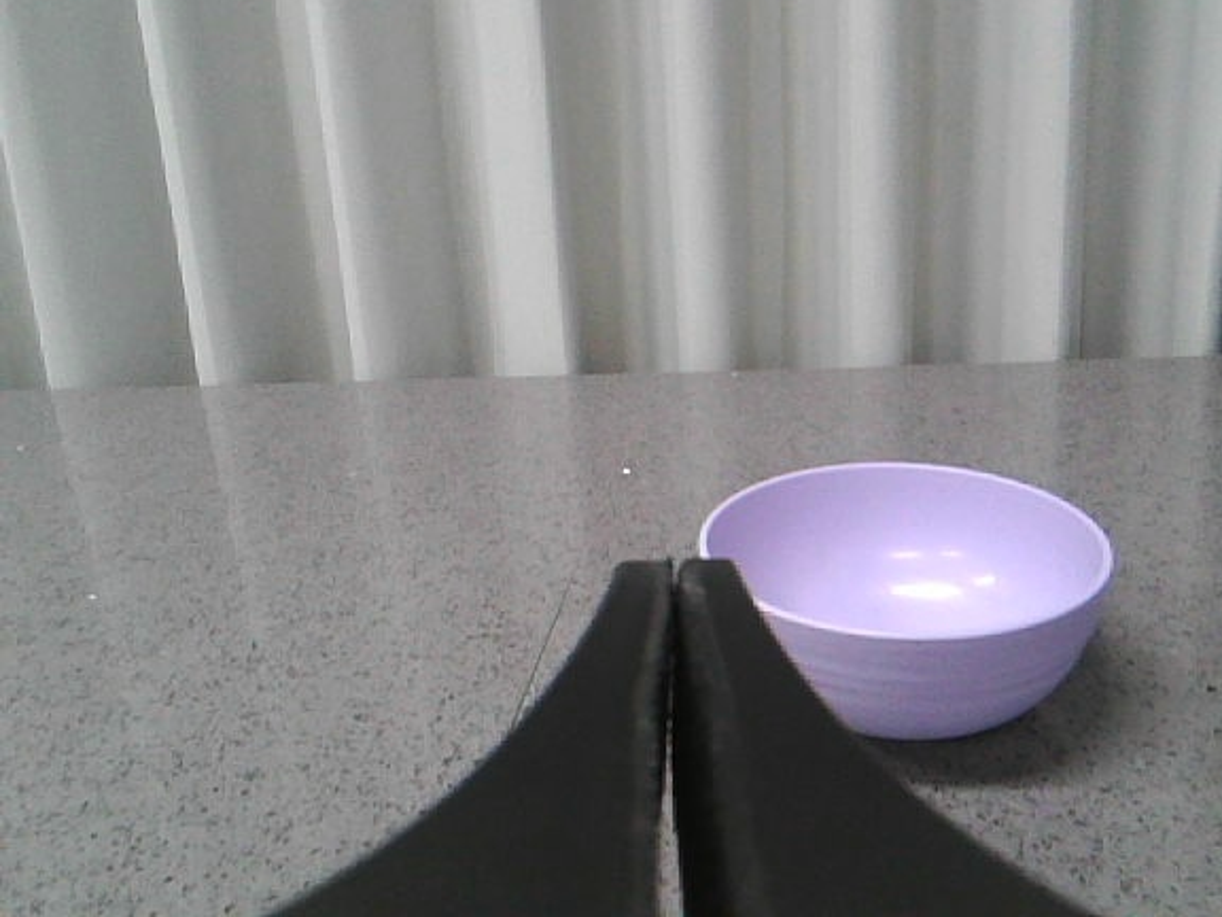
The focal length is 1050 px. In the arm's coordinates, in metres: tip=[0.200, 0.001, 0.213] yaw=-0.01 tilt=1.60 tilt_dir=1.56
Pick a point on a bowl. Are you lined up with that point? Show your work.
Bowl: pixel (909, 591)
Spot straight below the gripper: below the image
Offset right in the image: about 0.081 m
Offset up in the image: about 0.239 m
Image right, in the arm's axes = (cos(yaw), sin(yaw)) = (cos(-0.01), sin(-0.01)) = (1.000, -0.010)
Image up, in the arm's axes = (-sin(yaw), cos(yaw)) = (0.010, 1.000)
Move = offset right * image right + offset up * image up = 0.081 * (1.000, -0.010) + 0.239 * (0.010, 1.000) = (0.083, 0.238) m
New position = tip + move = (0.200, 0.001) + (0.083, 0.238) = (0.283, 0.239) m
Length of the move = sqrt(0.083^2 + 0.238^2) = 0.252 m
Lined up (within 0.02 m)? 0.252 >= 0.02, so no
